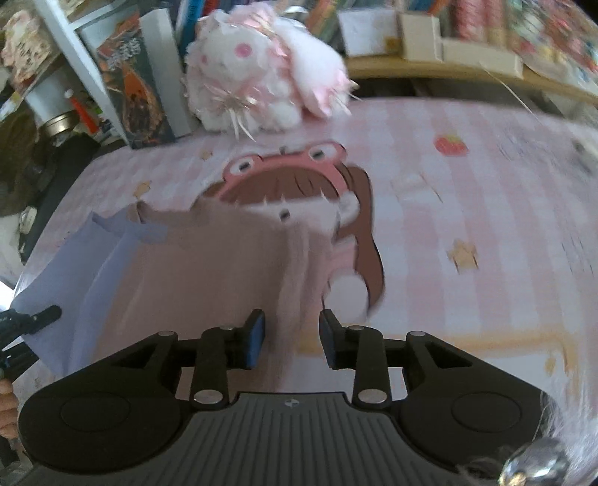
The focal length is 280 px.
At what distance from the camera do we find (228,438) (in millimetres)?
44

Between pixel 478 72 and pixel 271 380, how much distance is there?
1.373ft

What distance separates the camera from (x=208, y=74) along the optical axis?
28.9 centimetres

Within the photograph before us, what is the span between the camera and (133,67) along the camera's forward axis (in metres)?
0.312

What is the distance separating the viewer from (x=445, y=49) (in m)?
0.259

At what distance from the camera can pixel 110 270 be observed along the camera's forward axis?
222mm

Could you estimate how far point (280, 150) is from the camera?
30.6 cm

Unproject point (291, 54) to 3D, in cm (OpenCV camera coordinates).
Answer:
(0.2, -21.1, 25.0)

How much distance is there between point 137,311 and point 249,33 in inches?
11.70

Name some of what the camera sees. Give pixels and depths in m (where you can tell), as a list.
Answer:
- book (135, 90): 0.346 m
- shelf (79, 67)
- pink frog hat (292, 176): 0.275 m
- white-and-pink plush toy (262, 71): 0.263 m
- garment (75, 284)

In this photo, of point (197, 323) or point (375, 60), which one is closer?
point (197, 323)

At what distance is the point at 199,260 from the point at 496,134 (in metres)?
0.336

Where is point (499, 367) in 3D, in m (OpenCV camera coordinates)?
(0.133, 0.075, 0.128)

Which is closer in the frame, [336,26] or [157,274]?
[157,274]

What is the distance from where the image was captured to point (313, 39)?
9.91 inches

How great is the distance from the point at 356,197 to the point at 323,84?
0.147m

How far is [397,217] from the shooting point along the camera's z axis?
0.213 m

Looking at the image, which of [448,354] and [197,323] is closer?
[448,354]
